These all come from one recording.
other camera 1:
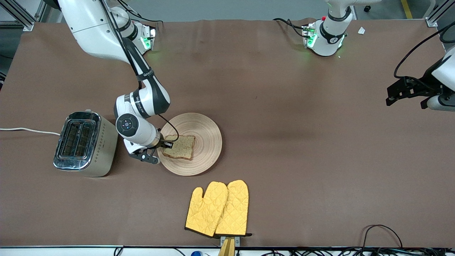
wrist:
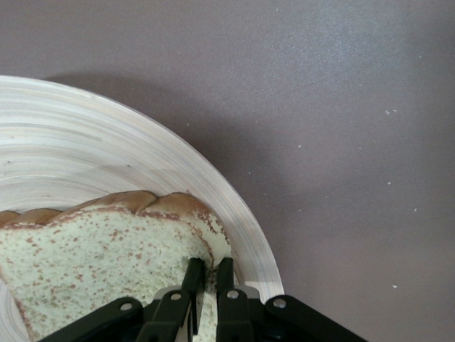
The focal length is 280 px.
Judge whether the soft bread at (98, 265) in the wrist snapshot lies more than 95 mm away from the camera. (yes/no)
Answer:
Yes
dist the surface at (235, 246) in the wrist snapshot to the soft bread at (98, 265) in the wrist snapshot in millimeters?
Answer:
76
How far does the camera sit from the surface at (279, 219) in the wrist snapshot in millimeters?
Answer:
193
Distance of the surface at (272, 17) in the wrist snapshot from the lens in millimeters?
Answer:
165
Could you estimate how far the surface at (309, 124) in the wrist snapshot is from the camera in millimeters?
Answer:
178
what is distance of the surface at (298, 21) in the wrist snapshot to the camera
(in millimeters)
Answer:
165
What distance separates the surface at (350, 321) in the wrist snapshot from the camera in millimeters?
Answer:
211
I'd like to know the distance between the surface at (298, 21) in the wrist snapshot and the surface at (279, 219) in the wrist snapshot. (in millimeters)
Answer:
125
